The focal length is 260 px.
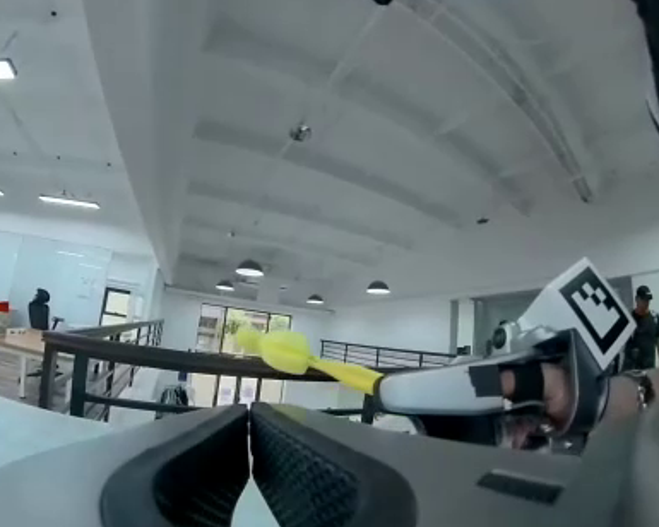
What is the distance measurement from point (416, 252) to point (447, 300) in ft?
4.35

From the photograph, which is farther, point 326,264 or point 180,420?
point 326,264

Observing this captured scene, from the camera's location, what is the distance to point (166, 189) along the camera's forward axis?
2.23 m

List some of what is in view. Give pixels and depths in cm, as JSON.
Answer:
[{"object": "brush", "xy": [296, 356], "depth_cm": 17.3}]

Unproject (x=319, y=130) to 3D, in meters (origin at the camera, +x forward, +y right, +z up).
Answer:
(3.124, -0.062, 1.662)

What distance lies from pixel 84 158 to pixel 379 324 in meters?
6.82

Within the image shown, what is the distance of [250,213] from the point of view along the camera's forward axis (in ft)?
15.25

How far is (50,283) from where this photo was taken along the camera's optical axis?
276.3 centimetres

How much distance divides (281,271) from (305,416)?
618.7 centimetres

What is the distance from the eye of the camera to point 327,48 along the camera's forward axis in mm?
2051

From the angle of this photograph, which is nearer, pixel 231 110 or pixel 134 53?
pixel 134 53

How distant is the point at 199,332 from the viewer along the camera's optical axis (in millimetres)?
4888

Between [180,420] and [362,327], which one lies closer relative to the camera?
[180,420]

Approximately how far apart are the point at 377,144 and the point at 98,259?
16.532 feet

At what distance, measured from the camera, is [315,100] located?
104.69 inches

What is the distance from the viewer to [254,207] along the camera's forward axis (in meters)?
4.50

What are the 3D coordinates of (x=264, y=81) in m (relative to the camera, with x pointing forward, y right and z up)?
(2.322, -0.550, 1.894)

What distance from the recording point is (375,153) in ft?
11.69
